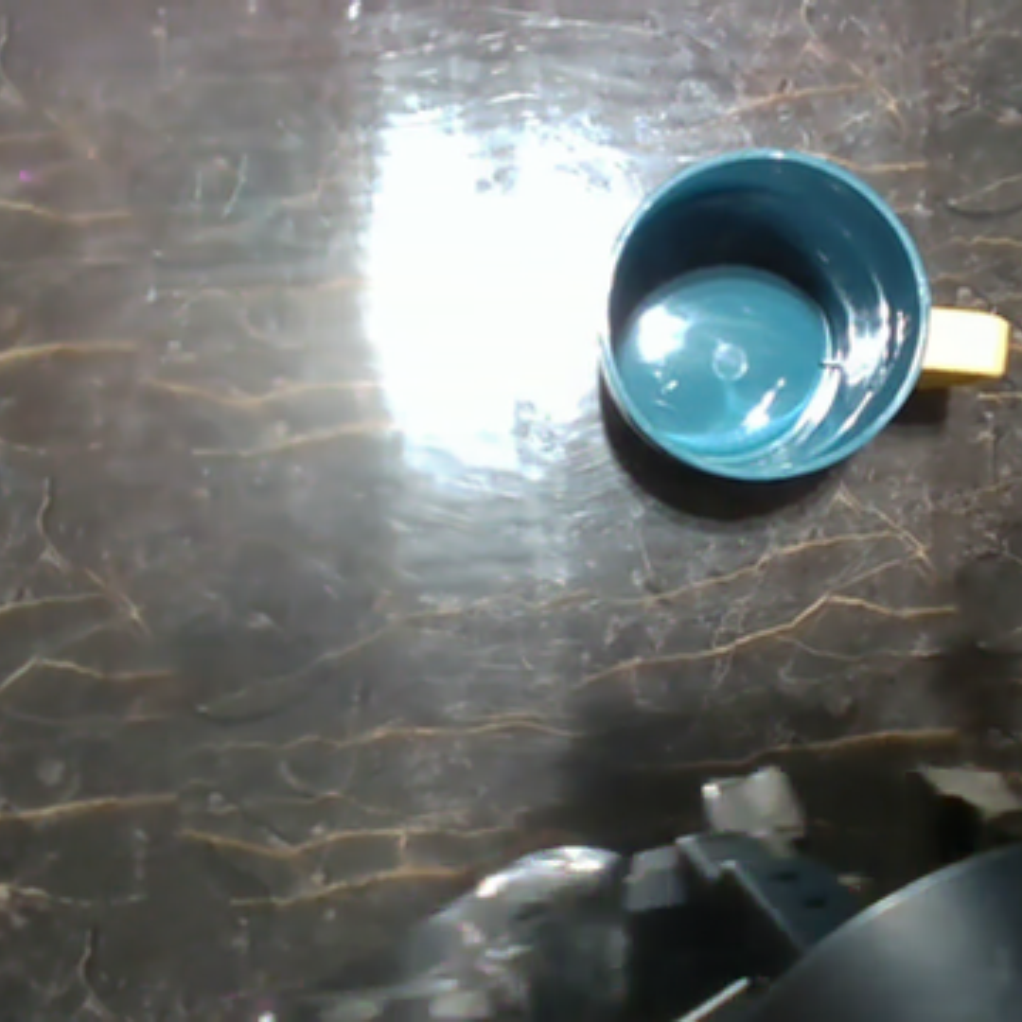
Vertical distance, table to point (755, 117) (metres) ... 0.000
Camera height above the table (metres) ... 0.422
